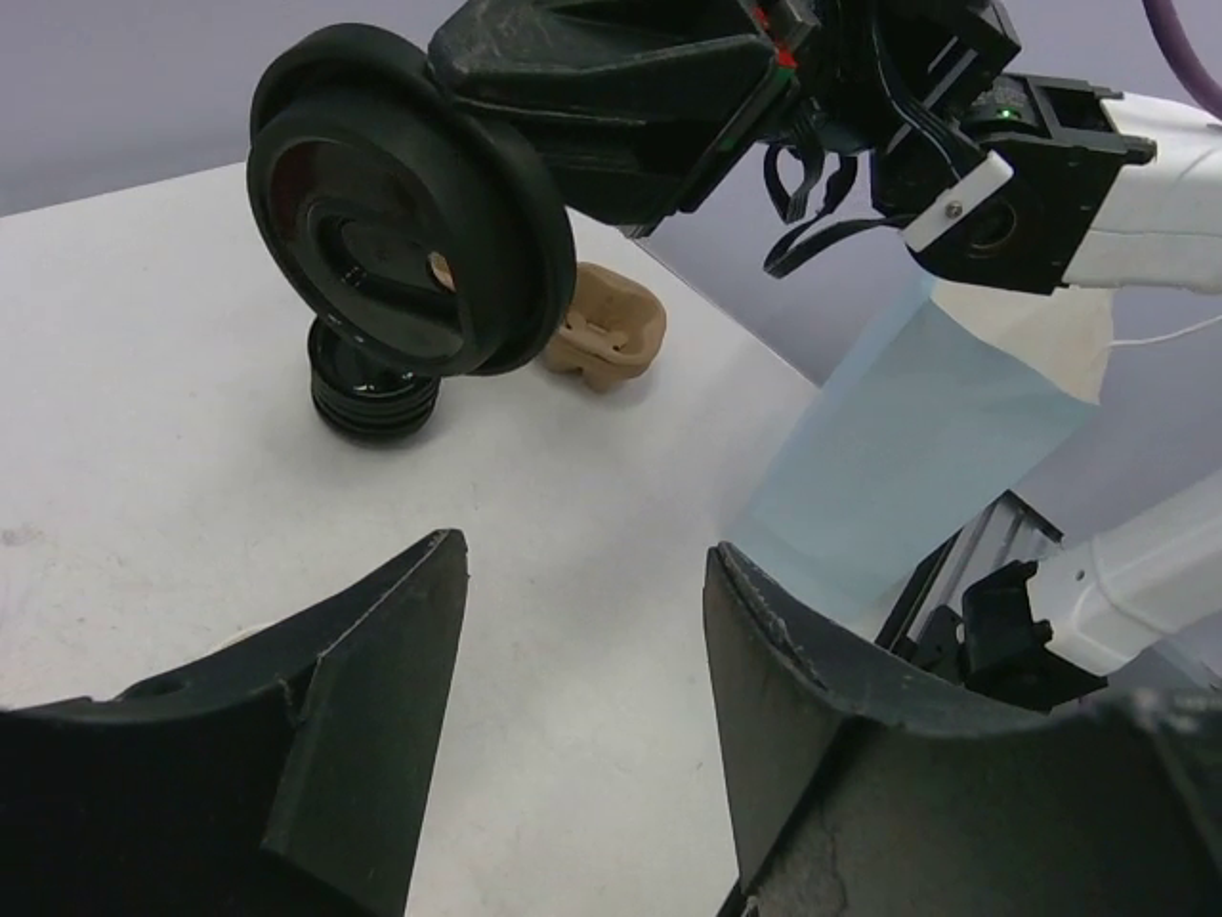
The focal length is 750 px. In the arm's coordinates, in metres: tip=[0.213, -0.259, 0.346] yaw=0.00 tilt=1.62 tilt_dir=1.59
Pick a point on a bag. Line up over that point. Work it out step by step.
Bag: at (965, 383)
Spot straight below the gripper: (380, 905)
Offset right in the image ≈ 0.244 m
Offset up in the image ≈ 0.234 m
Image right, in the arm's axes = (cos(yaw), sin(yaw)) = (cos(0.00), sin(0.00)) = (1.000, 0.000)
Image up, in the arm's axes = (-sin(yaw), cos(yaw)) = (0.000, 1.000)
Move = offset right × image right + offset up × image up = 0.244 × (1.000, 0.000) + 0.234 × (0.000, 1.000) = (0.244, 0.234) m
Goal = tip + move = (0.213, -0.259) + (0.244, 0.234) = (0.457, -0.025) m
Length of the move = √(0.244² + 0.234²) = 0.338 m
Lined up already (within 0.02 m)? 0.338 ≥ 0.02, so no
